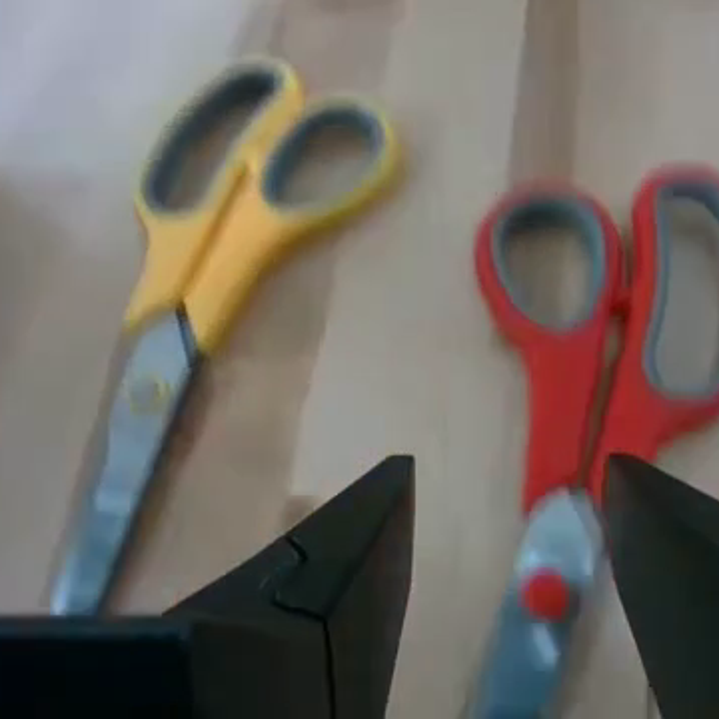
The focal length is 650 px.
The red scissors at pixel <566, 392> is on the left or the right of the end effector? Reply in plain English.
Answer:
I'm going with right.
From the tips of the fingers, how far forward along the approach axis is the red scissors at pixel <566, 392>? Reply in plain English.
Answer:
4.3 cm or so.
